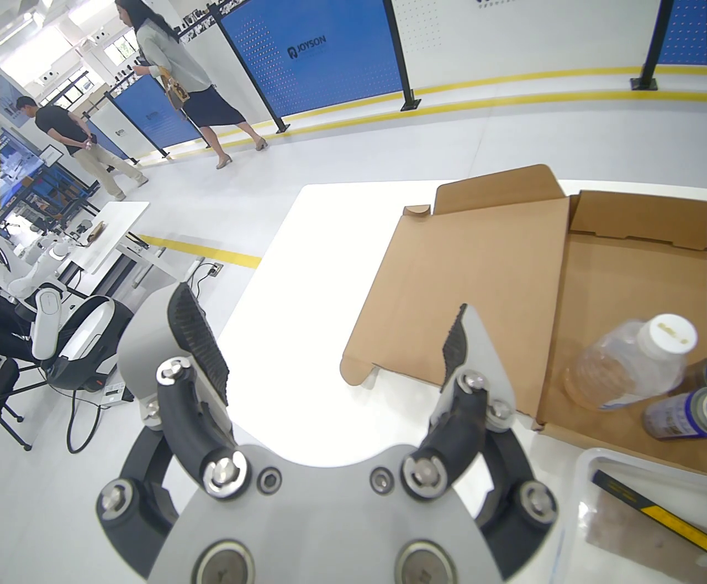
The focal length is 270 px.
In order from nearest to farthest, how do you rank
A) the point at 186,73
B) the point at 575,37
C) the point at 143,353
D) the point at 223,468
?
the point at 223,468 → the point at 143,353 → the point at 575,37 → the point at 186,73

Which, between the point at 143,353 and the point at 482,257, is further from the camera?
the point at 482,257

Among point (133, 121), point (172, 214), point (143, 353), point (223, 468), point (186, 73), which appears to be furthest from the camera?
point (133, 121)

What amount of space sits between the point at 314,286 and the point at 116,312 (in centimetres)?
203.0

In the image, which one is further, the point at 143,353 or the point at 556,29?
the point at 556,29

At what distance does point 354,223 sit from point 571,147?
159.3 centimetres

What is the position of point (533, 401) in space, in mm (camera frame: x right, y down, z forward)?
(212, 113, 271)

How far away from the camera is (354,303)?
0.49 m

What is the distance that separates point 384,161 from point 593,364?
194.8 centimetres

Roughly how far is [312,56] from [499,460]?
292.0cm

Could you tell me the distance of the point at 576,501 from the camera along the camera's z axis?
0.26 m

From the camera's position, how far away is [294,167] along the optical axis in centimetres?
234.1

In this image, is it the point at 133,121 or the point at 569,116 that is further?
the point at 133,121

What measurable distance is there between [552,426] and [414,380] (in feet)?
0.56

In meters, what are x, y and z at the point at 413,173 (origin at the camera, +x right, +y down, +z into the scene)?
(0.522, -0.792, 1.718)

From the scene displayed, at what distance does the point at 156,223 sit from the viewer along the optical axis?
9.930 feet

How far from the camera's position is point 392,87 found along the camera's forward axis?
6.911 ft

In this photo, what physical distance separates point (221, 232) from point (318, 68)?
1.66 meters

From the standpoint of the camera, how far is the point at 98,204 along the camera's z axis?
13.785 feet

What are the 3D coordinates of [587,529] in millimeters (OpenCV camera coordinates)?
(269, 250, 245)

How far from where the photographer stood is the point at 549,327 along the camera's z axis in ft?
0.97

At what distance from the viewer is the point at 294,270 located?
599 mm

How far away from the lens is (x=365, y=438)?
1.262ft
